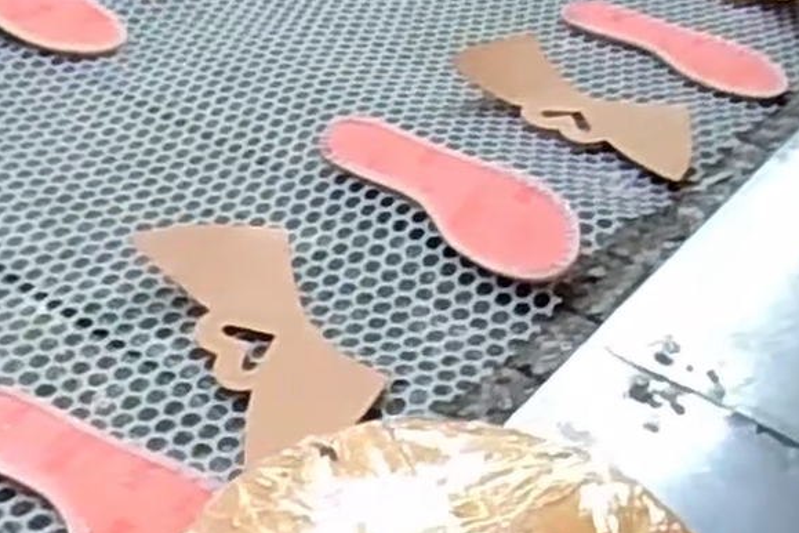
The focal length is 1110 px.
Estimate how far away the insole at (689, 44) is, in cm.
102.0
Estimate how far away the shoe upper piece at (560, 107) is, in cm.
92.9
